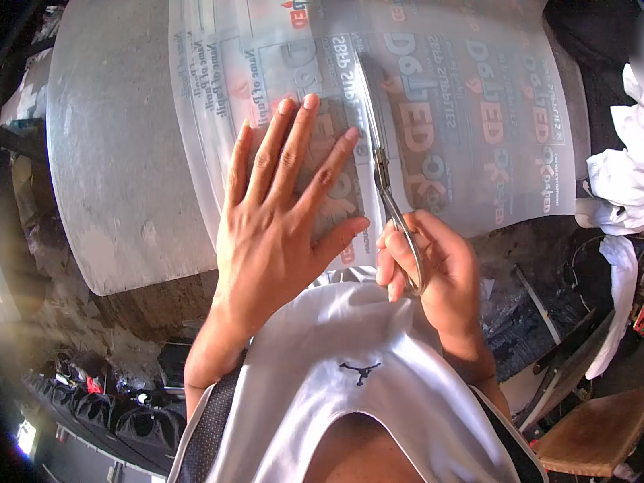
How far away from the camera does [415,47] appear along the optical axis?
0.569 ft

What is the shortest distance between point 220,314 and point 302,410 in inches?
5.36

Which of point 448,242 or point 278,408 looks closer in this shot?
point 448,242

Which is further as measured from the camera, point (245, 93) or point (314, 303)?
point (314, 303)

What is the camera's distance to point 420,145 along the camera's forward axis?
0.696ft

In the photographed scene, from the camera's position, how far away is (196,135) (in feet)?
0.637

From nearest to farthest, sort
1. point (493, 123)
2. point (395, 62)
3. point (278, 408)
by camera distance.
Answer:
1. point (395, 62)
2. point (493, 123)
3. point (278, 408)

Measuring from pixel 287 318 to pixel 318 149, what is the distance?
252mm

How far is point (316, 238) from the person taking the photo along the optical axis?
0.237m

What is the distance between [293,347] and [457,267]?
24.8 cm

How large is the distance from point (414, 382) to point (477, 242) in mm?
1075

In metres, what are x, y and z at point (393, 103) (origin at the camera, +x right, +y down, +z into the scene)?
(0.064, -0.128, 0.198)

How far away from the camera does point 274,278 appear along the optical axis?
8.19 inches

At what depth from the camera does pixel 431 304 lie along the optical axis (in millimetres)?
192

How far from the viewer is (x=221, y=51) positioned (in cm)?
16.5

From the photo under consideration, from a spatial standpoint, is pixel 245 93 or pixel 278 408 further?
pixel 278 408

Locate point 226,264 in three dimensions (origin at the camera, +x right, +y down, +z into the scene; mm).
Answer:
(-87, 21, 215)

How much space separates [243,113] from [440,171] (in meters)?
0.196

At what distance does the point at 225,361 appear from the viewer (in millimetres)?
270

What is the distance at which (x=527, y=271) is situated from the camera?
121.0 centimetres

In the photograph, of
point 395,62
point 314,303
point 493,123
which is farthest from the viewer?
point 314,303

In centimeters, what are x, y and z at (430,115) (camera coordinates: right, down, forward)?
(10.3, -12.2, 20.1)

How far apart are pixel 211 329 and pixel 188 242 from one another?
9.6 cm
